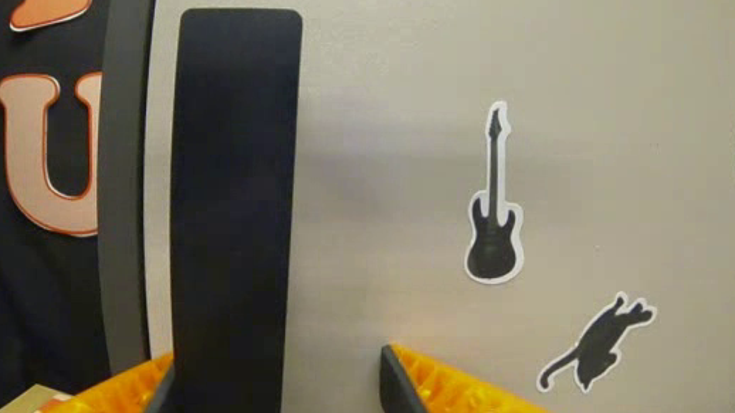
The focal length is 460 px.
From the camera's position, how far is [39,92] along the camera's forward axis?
595 mm

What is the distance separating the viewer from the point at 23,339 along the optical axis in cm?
64.7

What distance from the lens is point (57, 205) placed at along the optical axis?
623 millimetres

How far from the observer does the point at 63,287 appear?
64.3 centimetres

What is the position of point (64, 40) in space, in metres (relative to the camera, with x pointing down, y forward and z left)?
(-0.303, 0.587, 0.482)

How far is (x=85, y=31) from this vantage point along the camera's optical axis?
1.932 feet

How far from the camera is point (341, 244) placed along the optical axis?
0.469 feet

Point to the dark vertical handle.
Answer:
[236,229]

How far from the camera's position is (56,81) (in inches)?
23.41

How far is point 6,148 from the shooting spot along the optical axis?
602 mm

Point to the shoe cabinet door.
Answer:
(389, 87)
